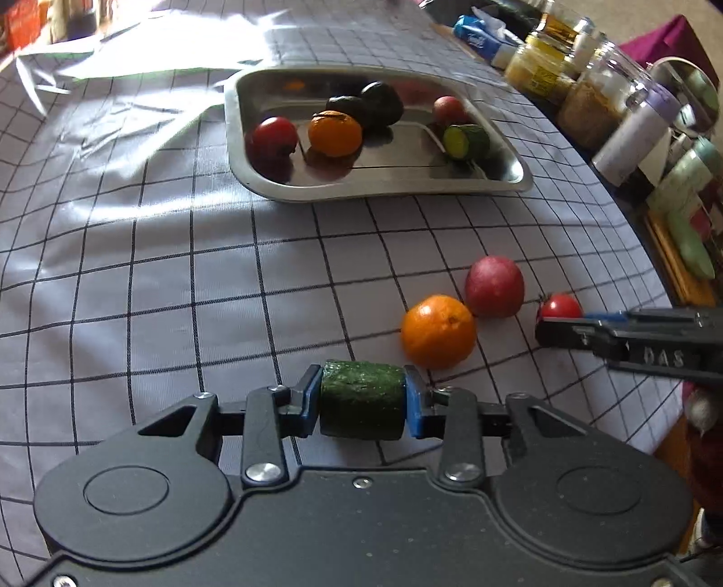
### Which object has the greater depth, pixel 518,361 or pixel 449,314?
Pixel 518,361.

### Which object has the greater depth, pixel 382,306 or pixel 291,11?
Pixel 291,11.

### Which object has the greater depth, pixel 509,82 or pixel 129,371?
Pixel 509,82.

### What depth does the camera see pixel 78,256 at? Don't use digits.
Six inches.

### Give me the direct distance from pixel 78,256 to pixel 518,361. Don't use digits.
Twelve inches.

